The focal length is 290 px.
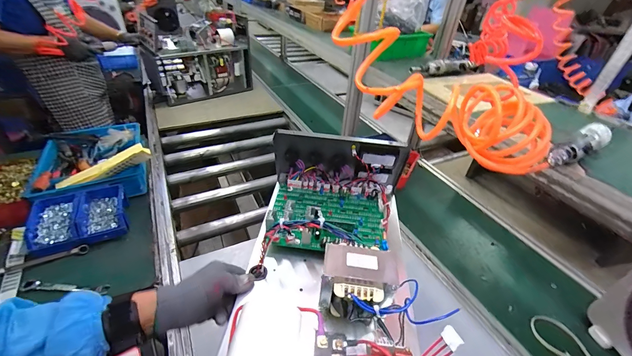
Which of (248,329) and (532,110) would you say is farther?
(248,329)

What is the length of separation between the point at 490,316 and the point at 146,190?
101.7cm

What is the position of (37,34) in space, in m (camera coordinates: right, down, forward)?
(-1.051, -0.541, 1.092)

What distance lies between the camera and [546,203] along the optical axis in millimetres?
977

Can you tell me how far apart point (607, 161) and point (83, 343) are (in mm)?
811

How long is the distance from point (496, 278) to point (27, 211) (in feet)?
4.057

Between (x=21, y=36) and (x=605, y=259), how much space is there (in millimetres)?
2037

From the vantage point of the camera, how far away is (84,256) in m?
0.721

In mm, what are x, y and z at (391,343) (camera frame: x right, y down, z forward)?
(91, 201, 352)

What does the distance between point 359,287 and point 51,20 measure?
1.558 m

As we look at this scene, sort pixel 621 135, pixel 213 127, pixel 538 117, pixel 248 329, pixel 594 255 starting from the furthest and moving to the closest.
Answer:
1. pixel 213 127
2. pixel 594 255
3. pixel 621 135
4. pixel 248 329
5. pixel 538 117

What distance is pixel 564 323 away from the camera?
696 millimetres

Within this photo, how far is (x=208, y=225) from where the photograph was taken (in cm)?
87.2

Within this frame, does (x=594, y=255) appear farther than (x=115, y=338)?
Yes

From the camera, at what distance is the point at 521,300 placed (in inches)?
28.51

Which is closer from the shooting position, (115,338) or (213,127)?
(115,338)

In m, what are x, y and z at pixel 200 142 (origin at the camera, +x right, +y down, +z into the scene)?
(-0.513, -0.159, 1.289)

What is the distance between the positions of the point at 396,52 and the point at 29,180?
3.866ft

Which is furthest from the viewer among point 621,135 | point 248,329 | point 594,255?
point 594,255

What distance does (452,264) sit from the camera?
0.819 m

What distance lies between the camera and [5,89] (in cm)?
129.4

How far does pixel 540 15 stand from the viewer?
66.73 inches

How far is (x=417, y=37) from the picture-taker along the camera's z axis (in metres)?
0.944
